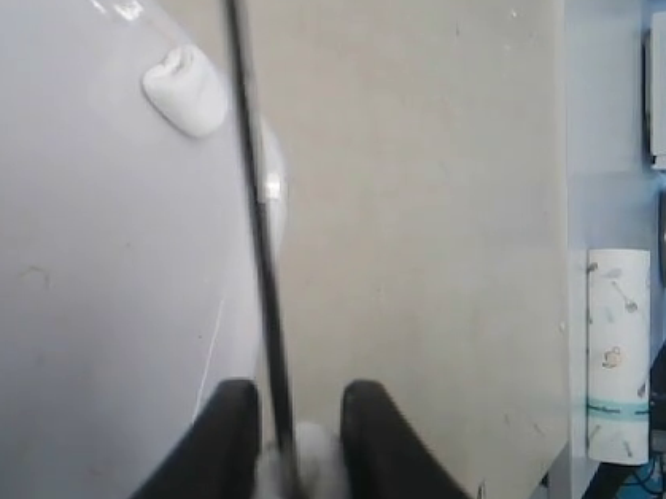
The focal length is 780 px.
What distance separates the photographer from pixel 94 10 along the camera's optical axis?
0.729 ft

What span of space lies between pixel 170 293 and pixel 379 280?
17.9 centimetres

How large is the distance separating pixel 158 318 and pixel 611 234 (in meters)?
0.943

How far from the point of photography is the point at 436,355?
1.600ft

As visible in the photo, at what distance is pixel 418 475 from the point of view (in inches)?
3.51

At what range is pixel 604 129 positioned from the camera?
104.3 cm

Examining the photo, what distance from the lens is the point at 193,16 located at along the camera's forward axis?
0.271 meters

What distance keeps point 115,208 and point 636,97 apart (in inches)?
49.56

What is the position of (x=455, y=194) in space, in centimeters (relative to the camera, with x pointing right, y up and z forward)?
(8.1, 3.7, 52.5)

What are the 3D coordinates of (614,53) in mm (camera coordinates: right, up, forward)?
(390, 274, 1110)

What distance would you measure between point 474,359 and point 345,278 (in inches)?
8.32

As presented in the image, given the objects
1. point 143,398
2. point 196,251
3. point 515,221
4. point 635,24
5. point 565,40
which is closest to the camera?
point 143,398

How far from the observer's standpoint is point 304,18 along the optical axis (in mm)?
343

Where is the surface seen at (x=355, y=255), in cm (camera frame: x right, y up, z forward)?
(1.1, -0.3, 38.5)

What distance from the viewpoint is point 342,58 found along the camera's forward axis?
1.233 ft

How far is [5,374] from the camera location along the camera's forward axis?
19.4cm

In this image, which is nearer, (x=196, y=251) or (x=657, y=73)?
(x=196, y=251)

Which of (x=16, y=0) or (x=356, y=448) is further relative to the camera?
(x=16, y=0)

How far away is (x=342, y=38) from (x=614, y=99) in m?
0.850

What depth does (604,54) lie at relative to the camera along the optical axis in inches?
41.18

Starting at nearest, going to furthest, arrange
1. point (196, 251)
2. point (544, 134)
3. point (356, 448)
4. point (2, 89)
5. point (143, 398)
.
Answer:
point (356, 448)
point (2, 89)
point (143, 398)
point (196, 251)
point (544, 134)

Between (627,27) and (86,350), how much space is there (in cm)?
117.8

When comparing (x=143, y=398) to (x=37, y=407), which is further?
(x=143, y=398)
